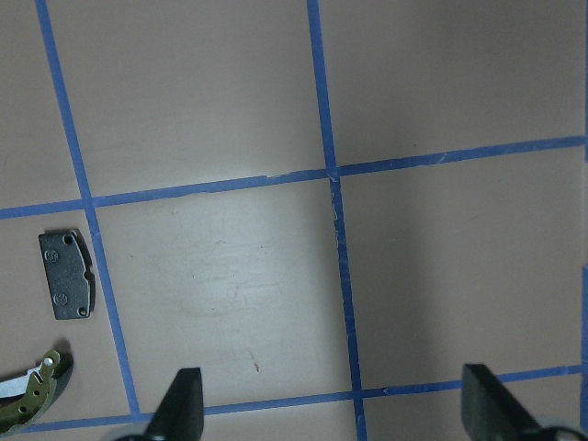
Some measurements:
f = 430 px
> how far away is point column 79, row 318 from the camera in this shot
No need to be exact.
17 inches
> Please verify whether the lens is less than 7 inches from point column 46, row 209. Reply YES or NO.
NO
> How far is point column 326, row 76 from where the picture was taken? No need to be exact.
15 inches
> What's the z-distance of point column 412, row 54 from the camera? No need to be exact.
15 inches
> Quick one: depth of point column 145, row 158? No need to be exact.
16 inches
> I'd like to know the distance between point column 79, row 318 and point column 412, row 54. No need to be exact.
16 inches
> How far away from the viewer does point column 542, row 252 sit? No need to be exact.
17 inches
